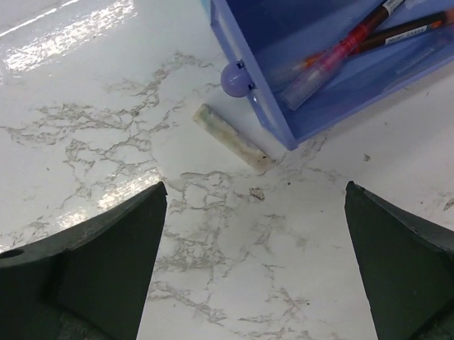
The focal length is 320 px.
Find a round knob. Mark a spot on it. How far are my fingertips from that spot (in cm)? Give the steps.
Where the fingertips would meet: pixel (254, 196), depth ≈ 14.9 cm
Round knob: pixel (236, 80), depth ≈ 16.6 cm
Ahead = object depth − fingertip depth = 16.6 − 14.9 = 1.7 cm
Right of the fingertips ≈ -1.0 cm
Down from the fingertips ≈ -5.7 cm
Distance = √(ahead² + right² + down²) = √(1.7² + (-1.0)² + (-5.7)²) = 6.0 cm
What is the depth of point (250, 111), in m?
0.212
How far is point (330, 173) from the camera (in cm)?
22.8
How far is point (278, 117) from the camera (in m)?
0.139
